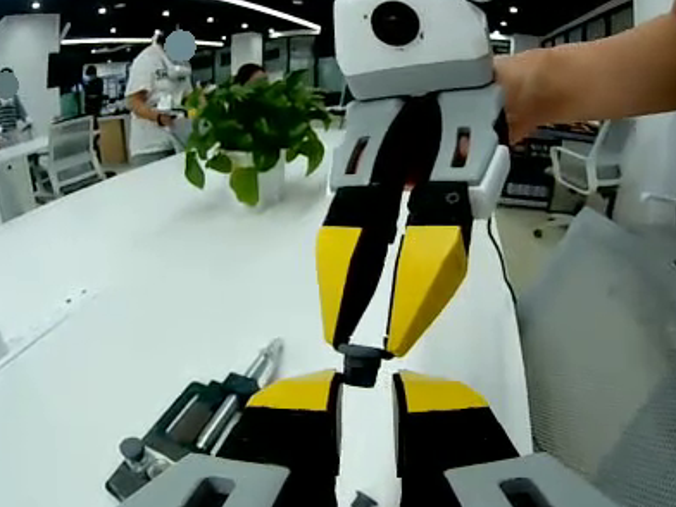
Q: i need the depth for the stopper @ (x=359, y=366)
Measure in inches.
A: Its depth is about 5 inches.
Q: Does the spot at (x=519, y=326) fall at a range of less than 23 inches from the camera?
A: Yes.
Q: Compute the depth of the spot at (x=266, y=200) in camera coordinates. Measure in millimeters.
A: Approximately 796 millimeters.
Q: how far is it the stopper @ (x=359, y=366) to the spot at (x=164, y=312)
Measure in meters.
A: Just about 0.41 meters.
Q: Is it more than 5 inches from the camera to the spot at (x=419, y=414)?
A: No.
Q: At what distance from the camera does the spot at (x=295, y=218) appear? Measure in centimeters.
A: Maybe 76 centimeters.
